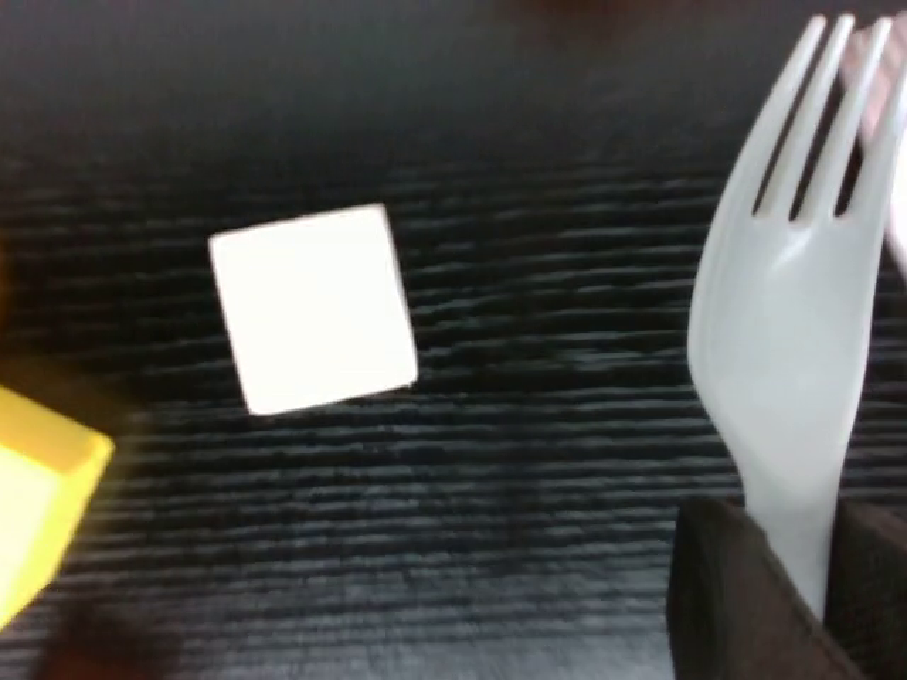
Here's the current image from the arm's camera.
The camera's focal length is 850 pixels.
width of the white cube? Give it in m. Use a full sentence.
Width-wise, the white cube comes in at 0.037 metres.
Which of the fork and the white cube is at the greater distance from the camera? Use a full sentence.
Checking the fork against the white cube, the farther from the camera turns out to be the white cube.
